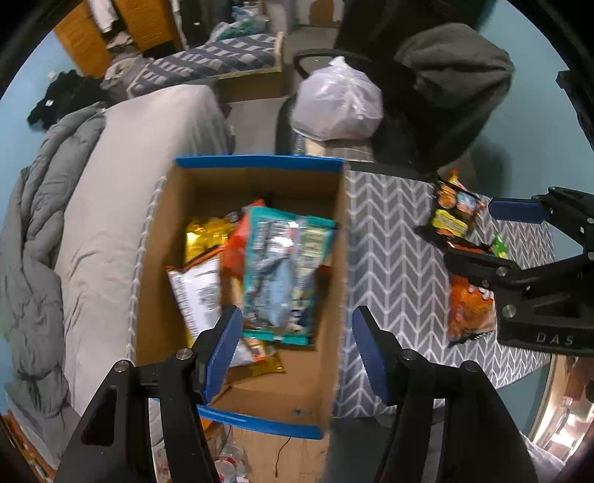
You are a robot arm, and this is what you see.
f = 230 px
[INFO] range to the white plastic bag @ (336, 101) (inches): 19.3
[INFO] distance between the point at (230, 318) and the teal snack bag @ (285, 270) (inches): 5.6
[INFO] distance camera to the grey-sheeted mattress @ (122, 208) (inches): 25.7
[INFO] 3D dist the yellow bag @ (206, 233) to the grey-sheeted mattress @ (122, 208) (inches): 24.5
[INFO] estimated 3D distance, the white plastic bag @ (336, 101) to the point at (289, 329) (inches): 21.1
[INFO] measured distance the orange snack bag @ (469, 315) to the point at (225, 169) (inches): 15.4
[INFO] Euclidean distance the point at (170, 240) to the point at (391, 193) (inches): 13.5
